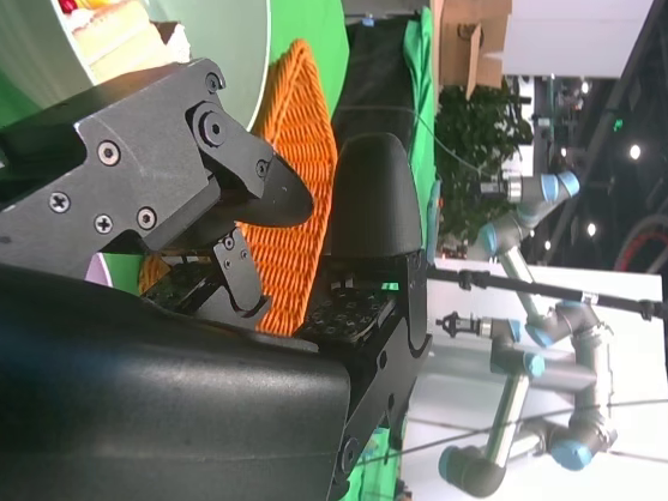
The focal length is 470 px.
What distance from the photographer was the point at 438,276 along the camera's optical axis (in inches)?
35.67

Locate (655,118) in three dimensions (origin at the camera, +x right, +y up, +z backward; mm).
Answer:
(3098, 1279, -4333)

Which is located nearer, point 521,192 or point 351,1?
point 521,192

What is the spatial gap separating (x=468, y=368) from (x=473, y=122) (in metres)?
3.00

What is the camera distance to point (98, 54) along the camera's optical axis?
232 mm

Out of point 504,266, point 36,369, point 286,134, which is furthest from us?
point 504,266

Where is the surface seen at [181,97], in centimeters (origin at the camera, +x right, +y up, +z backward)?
(-3.5, 3.6, -11.1)

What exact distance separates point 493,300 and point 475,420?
510 mm

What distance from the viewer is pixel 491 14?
2.15 meters

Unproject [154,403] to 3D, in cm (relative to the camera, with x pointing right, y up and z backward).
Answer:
(-2.7, -2.3, -7.0)

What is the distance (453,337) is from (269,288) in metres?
1.25

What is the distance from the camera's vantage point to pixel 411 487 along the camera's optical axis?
1824 millimetres

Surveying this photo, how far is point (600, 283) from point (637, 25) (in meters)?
1.34

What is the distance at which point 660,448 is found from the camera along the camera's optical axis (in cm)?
164.4

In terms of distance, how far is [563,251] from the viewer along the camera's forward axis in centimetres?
534.7

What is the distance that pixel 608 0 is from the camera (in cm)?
216.0

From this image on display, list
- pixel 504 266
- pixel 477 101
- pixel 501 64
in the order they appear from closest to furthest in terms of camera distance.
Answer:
pixel 504 266 → pixel 501 64 → pixel 477 101

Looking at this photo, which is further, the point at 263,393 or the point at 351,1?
the point at 351,1

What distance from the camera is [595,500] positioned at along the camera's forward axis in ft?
5.45

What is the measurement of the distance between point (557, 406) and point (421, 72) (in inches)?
48.61

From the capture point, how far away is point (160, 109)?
104 millimetres

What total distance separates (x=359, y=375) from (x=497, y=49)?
2.56 meters

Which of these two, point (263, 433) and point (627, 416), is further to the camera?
point (627, 416)
